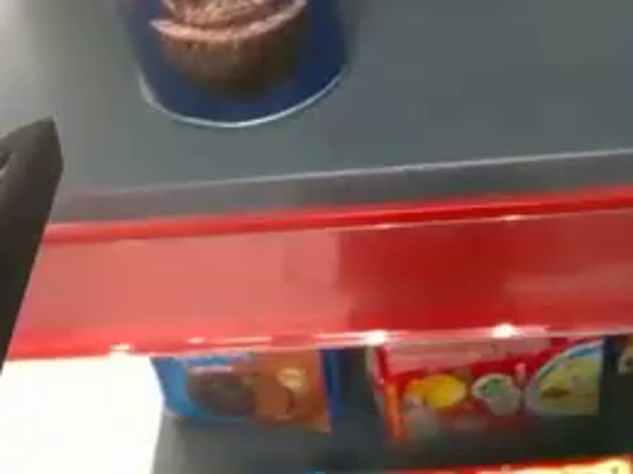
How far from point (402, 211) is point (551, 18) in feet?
0.28

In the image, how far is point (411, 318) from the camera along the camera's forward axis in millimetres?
215

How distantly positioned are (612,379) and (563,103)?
41.4 cm

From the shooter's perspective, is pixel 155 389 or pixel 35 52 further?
pixel 155 389

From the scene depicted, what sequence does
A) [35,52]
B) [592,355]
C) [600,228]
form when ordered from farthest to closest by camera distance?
[592,355] > [35,52] > [600,228]

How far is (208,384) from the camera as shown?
588 mm

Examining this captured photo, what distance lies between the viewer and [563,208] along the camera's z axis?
0.651 ft

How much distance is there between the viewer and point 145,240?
0.21 meters

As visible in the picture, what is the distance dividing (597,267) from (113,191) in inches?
5.04

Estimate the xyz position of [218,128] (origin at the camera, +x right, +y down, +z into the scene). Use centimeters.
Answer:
(-2.8, -3.1, 22.6)

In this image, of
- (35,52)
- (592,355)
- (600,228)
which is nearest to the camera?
(600,228)

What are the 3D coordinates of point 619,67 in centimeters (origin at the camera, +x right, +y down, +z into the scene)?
(8.4, -4.7, 22.0)

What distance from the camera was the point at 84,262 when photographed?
8.53 inches

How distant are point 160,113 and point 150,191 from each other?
32 mm

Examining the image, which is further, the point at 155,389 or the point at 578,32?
the point at 155,389

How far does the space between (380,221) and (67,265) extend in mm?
86

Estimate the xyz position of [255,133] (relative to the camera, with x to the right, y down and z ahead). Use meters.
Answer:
(-0.017, -0.029, 0.222)

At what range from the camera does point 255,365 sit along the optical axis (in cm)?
56.4

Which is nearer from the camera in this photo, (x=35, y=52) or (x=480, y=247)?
(x=480, y=247)

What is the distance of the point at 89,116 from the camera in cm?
23.8

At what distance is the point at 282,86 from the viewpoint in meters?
0.22

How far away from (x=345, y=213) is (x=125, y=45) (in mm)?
105

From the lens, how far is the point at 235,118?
224 millimetres
